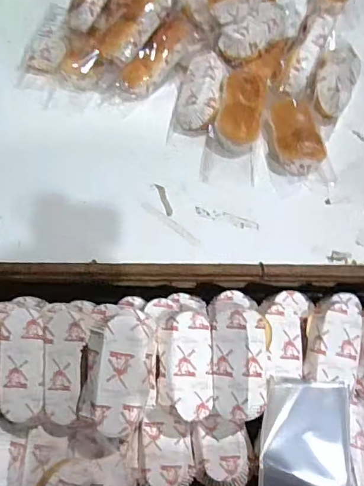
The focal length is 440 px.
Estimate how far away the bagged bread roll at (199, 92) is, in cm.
77.1
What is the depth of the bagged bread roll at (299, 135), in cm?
72.7
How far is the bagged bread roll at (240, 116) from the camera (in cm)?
73.6
